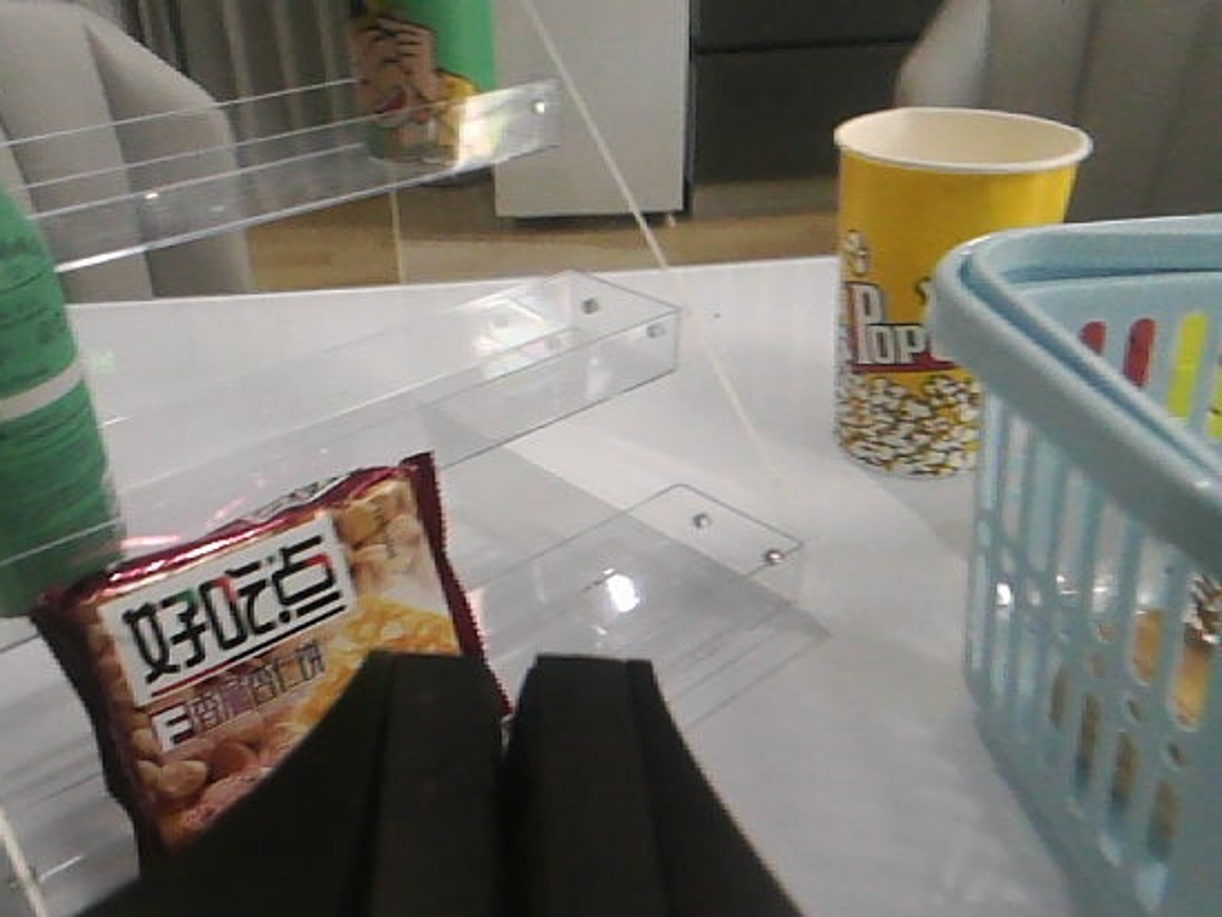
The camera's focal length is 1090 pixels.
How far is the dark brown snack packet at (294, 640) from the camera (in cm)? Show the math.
True span: about 13.3 cm
Opposite edges: (95, 729), (451, 570)
Apparent span = sqrt((451 - 95)^2 + (729 - 570)^2) = 390 px
Depth = focal length * true span / apparent span = 1090 * 13.3 / 390 = 37.2 cm
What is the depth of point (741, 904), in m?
0.08
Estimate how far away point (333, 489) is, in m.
0.38
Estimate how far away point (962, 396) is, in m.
0.58
